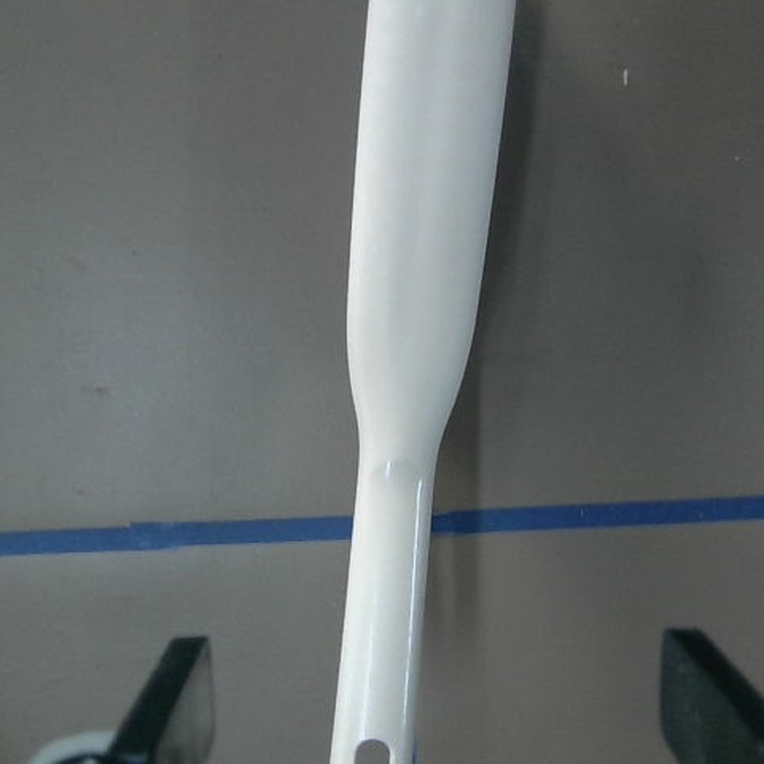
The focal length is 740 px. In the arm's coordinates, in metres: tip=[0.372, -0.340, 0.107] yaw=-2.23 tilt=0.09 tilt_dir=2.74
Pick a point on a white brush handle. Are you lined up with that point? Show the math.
White brush handle: pixel (435, 54)
Spot straight below the gripper: (412, 538)
Error right in the picture ≈ 0.007 m
Error up in the picture ≈ 0.136 m
Picture right, in the arm's axes = (cos(yaw), sin(yaw)) = (cos(-2.23), sin(-2.23)) = (-0.612, -0.790)
Picture up, in the arm's axes = (-sin(yaw), cos(yaw)) = (0.790, -0.612)
Move = error right × picture right + error up × picture up = 0.007 × (-0.612, -0.790) + 0.136 × (0.790, -0.612) = (0.103, -0.089) m
New position = tip + move = (0.372, -0.340) + (0.103, -0.089) = (0.475, -0.429) m
Length of the move = √(0.103² + (-0.089)²) = 0.136 m
Lined up (within 0.02 m)? 0.136 ≥ 0.02, so no
